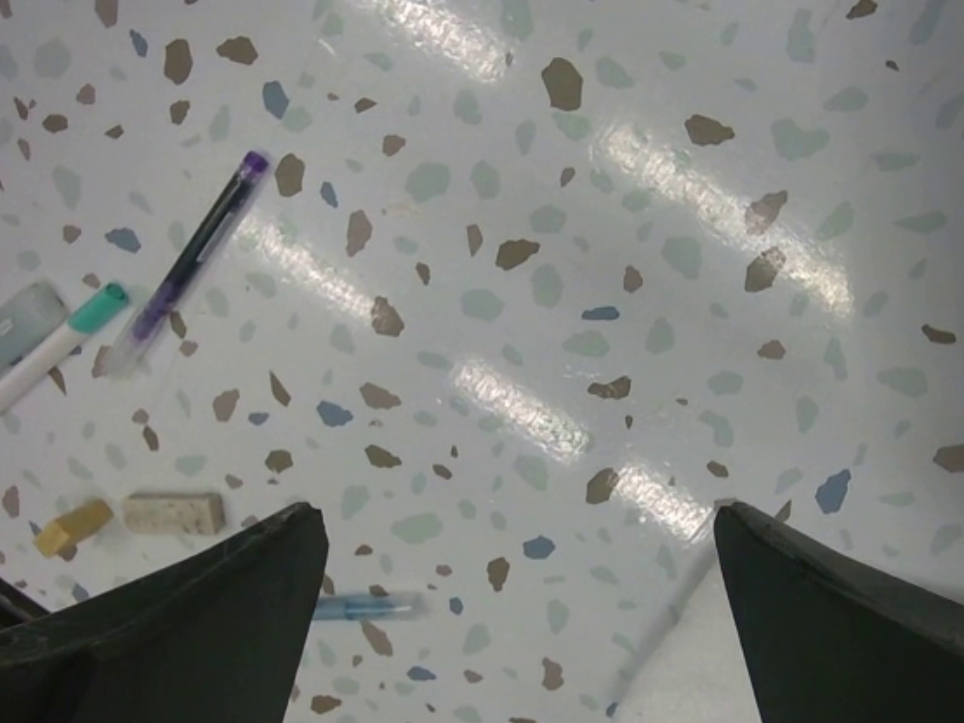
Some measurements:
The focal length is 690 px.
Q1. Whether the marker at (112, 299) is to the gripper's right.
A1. no

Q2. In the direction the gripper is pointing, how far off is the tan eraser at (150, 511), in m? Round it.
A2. 0.12 metres

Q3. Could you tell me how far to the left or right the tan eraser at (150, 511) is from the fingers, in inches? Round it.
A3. left 8 inches

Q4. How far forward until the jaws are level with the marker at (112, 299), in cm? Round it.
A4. 18 centimetres

